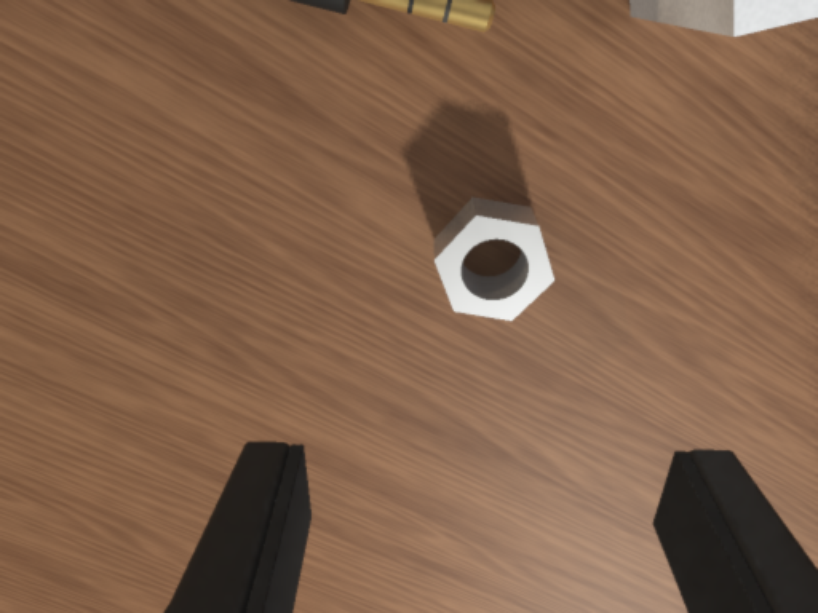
### if the hand moves 39 mm straight ahead, does it still fall short of the nut seen at (x=502, y=286)
Write 1 for yes and 0 for no.
1

### sideways move needed to align with the nut seen at (x=502, y=286) in millimetres? Number only. Use signs: + is left.
-11

### Aligning with the spot at pixel (x=72, y=217). Lateral correction? Vertical correction in millimetres? Number only. Use signs: + is left and down.
[100, -7]

### Would the spot at pixel (x=406, y=447) remain out ahead of the end effector after it moves 100 mm forward? Write 1 for yes and 0 for no.
0

